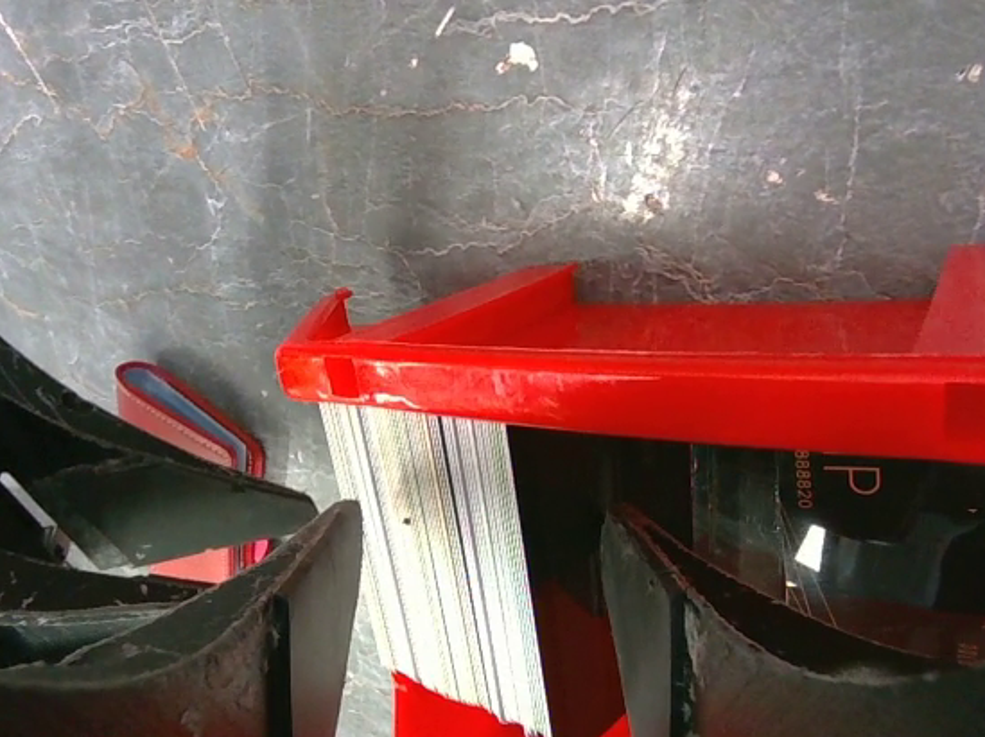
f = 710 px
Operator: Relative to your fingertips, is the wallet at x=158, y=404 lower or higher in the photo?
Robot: In the photo, the wallet at x=158, y=404 appears higher than the fingertips.
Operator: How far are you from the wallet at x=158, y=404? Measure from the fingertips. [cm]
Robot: Around 18.9cm to the wallet at x=158, y=404.
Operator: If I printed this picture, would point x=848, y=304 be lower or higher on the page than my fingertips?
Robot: Point x=848, y=304 is higher in the picture.
